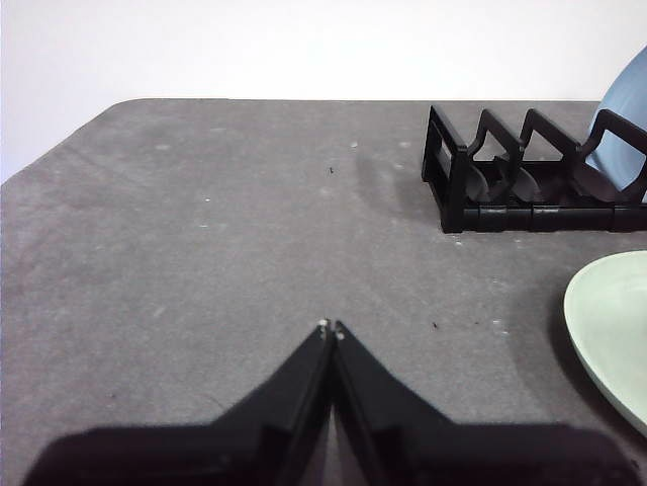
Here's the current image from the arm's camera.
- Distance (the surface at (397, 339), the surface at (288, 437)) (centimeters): 23
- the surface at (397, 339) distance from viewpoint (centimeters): 29
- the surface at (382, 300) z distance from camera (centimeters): 33
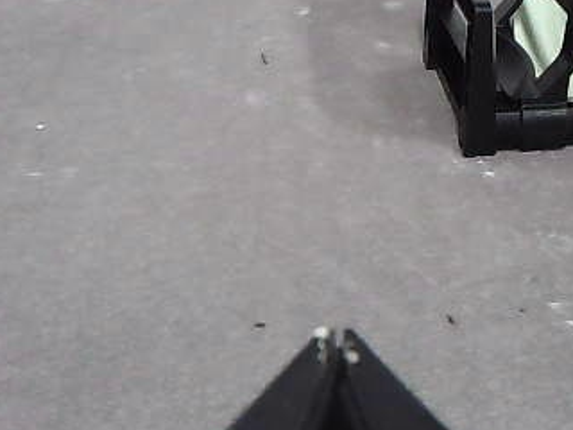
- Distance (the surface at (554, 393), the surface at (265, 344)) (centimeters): 10
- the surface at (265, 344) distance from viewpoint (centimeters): 30
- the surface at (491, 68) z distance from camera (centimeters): 38
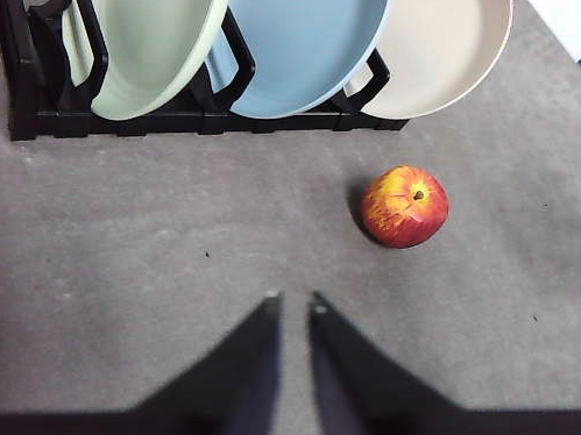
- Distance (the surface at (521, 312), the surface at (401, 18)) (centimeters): 33
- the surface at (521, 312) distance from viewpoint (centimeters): 53
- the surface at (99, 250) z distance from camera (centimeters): 37
